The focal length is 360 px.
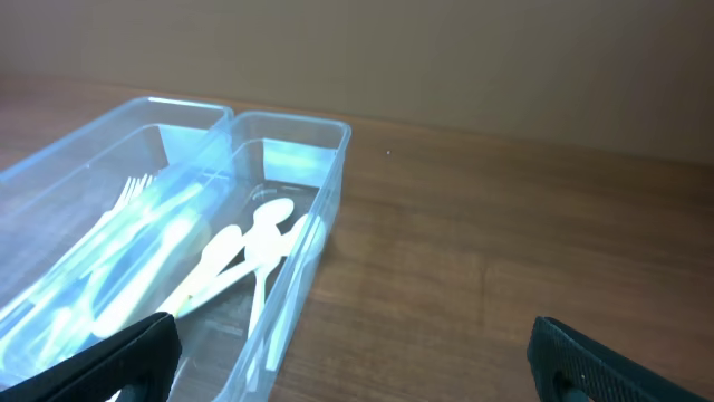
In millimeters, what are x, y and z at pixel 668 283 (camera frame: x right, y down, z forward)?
(323, 85, 367)

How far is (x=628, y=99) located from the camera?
520mm

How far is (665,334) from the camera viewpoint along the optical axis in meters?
0.32

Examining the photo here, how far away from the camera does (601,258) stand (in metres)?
0.39

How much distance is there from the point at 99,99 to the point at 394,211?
57.8cm

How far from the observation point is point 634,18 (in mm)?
461

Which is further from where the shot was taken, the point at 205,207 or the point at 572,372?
the point at 205,207

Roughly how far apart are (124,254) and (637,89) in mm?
684

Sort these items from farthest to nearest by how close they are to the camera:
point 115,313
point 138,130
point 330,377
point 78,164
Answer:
1. point 138,130
2. point 78,164
3. point 115,313
4. point 330,377

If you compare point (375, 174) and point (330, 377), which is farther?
point (375, 174)

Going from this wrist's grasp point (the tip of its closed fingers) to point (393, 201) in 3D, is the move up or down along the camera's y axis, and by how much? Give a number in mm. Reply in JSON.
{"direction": "up", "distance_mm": 33}

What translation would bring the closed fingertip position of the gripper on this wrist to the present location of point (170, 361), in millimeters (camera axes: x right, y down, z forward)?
(-47, 6, -3)

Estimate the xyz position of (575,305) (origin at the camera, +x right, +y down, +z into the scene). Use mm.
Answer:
(210, 100, 340)

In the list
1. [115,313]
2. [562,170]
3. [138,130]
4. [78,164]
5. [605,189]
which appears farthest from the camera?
[562,170]

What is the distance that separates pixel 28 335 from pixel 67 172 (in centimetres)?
15.1

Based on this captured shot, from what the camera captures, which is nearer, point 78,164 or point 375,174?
point 78,164

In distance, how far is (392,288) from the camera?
347mm

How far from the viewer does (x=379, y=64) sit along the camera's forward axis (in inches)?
22.47

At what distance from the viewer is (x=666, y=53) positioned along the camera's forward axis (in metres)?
0.48

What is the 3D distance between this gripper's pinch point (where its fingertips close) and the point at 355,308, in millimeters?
242

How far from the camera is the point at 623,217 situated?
44.7 centimetres

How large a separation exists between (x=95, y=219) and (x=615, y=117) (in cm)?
70.8

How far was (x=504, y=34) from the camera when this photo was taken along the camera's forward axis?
0.51 metres

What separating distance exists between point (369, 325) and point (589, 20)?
483mm

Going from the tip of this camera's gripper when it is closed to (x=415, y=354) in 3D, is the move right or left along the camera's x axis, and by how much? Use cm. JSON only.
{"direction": "right", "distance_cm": 5.1}

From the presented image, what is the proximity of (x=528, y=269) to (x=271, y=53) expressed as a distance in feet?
1.65

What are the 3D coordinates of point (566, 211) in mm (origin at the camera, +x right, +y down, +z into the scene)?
(266, 15, 450)
